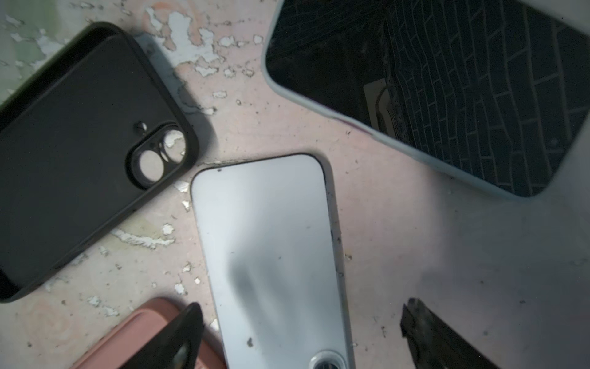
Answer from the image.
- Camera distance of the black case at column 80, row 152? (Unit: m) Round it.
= 0.11
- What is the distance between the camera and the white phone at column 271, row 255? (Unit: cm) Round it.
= 11
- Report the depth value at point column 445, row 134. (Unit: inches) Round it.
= 4
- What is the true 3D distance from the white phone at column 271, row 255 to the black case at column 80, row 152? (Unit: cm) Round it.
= 11
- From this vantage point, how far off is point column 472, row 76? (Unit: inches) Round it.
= 4
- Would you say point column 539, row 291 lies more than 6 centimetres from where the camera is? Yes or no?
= Yes.
